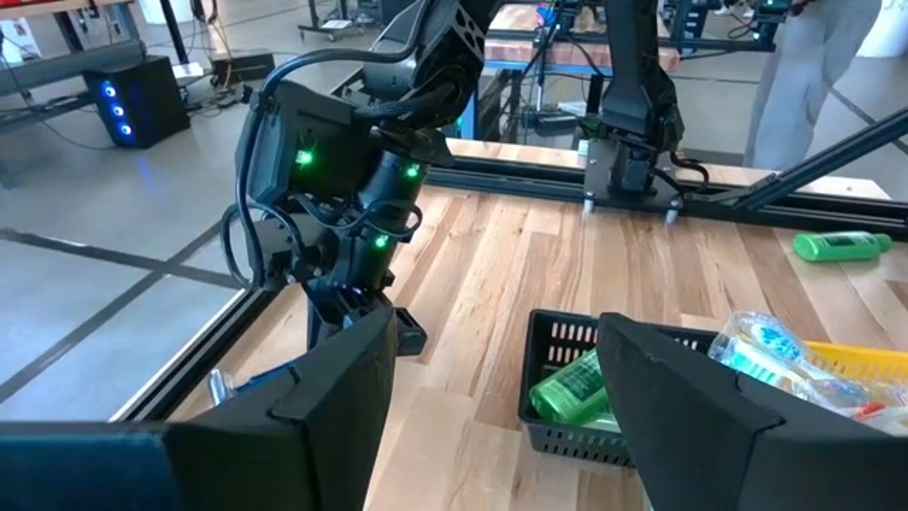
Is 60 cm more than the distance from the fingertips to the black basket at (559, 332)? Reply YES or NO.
YES

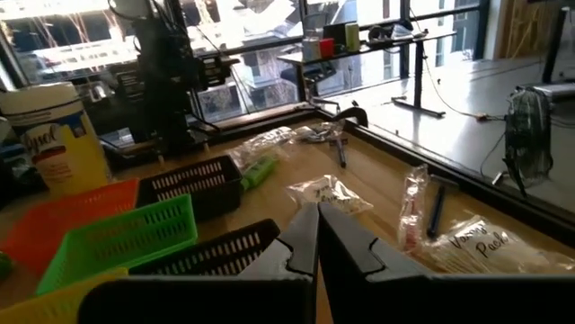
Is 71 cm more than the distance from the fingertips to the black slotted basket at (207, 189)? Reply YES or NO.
YES

